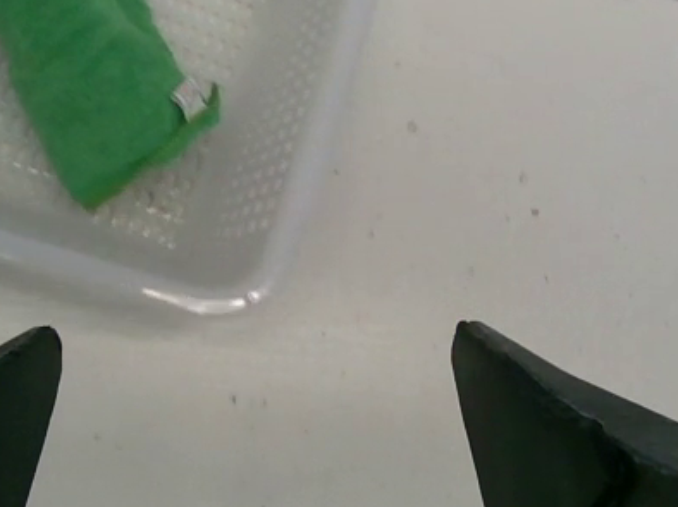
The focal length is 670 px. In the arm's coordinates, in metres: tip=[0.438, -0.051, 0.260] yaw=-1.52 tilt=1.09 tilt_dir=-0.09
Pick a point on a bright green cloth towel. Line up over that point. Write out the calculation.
Bright green cloth towel: at (69, 36)
Spot straight below the gripper: (157, 361)
Error right in the image: about -0.057 m
Error up in the image: about 0.155 m
Image right, in the arm's axes = (cos(yaw), sin(yaw)) = (cos(-1.52), sin(-1.52)) = (0.051, -0.999)
Image up, in the arm's axes = (-sin(yaw), cos(yaw)) = (0.999, 0.051)
Move = error right * image right + error up * image up = -0.057 * (0.051, -0.999) + 0.155 * (0.999, 0.051) = (0.152, 0.065) m
Goal = tip + move = (0.438, -0.051) + (0.152, 0.065) = (0.590, 0.014) m
Distance to move = sqrt(0.152^2 + 0.065^2) = 0.165 m
Lined up to begin with (within 0.02 m)? 0.165 >= 0.02, so no
